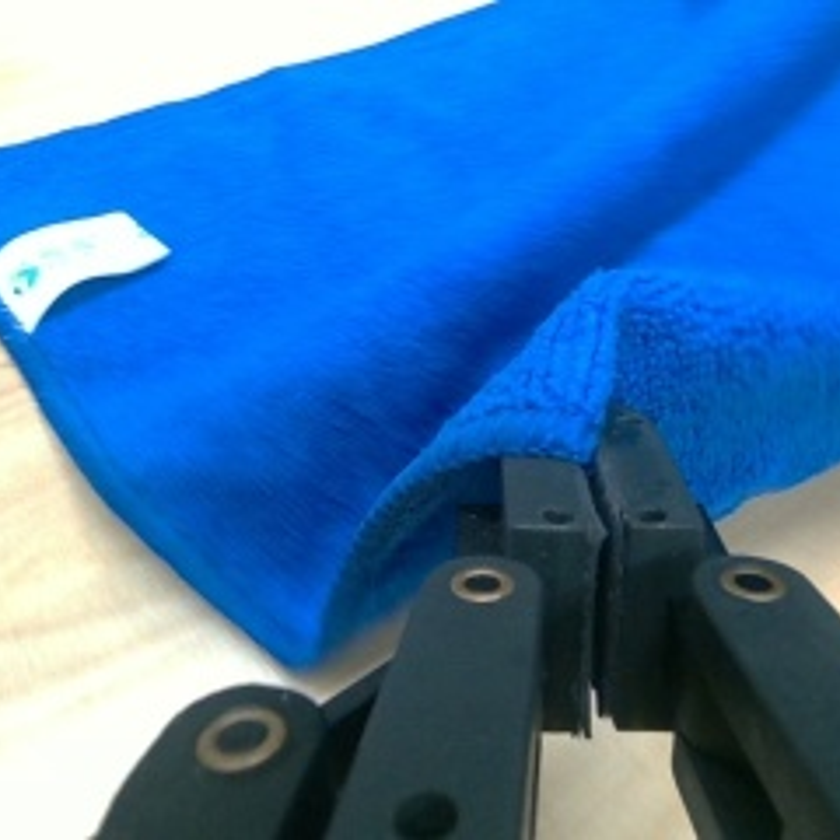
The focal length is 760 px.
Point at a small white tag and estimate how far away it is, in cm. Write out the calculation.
Location: (85, 250)
Endpoints: (0, 296), (135, 223)
Size in the image = sqrt((135 - 0)^2 + (296 - 223)^2) = 153 px
Real size ≈ 3.4 cm
Depth = focal length * real size / size in the image = 760 * 3.4 / 153 = 16.9 cm
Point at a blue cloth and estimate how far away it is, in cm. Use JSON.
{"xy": [547, 211], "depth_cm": 18.7}
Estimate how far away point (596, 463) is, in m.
0.10
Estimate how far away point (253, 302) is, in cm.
17.2
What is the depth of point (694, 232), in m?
0.21
